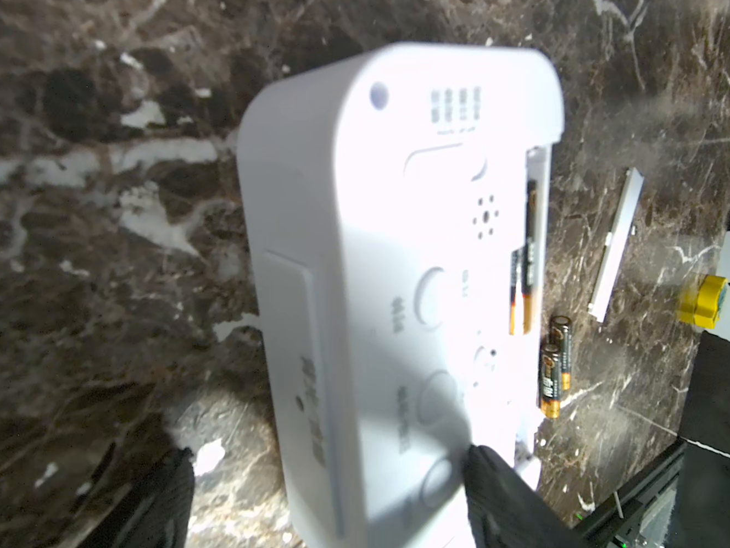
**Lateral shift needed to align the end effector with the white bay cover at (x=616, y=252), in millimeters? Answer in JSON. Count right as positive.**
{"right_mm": 200}

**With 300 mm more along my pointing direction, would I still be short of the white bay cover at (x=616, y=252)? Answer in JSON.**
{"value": false}

